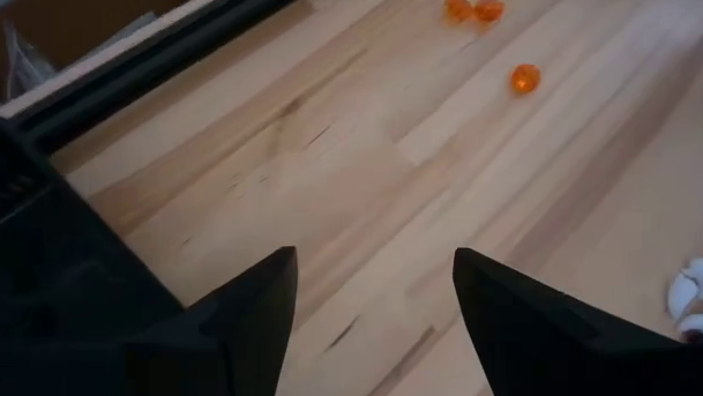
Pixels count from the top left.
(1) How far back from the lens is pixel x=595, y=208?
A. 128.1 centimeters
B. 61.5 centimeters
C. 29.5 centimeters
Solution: C
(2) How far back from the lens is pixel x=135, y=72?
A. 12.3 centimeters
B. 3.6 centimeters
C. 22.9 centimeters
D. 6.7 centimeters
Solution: C
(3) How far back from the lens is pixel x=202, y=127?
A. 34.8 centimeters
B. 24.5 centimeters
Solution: B
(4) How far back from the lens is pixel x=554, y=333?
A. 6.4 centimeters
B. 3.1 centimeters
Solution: A
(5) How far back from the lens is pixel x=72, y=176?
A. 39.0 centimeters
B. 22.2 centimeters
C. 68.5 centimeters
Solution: B
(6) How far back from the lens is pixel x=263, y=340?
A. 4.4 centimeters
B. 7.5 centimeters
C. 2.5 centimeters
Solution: B
